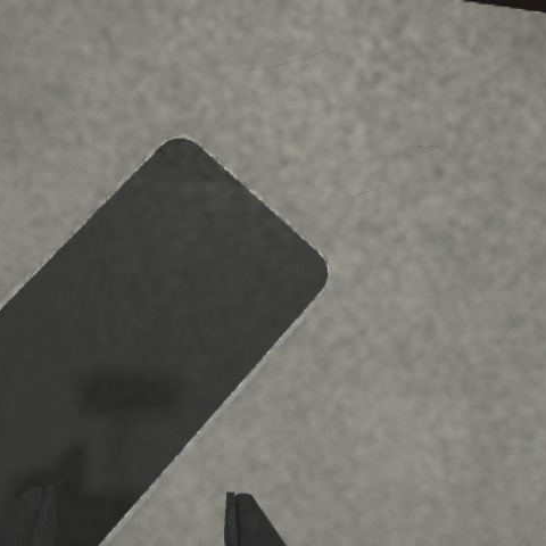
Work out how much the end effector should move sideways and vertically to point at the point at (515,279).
The move is 127 millimeters right and 9 millimeters up.
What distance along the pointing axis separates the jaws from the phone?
Looks like 68 millimeters.
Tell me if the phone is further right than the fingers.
no
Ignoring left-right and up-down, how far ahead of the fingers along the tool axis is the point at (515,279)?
Roughly 105 millimeters.
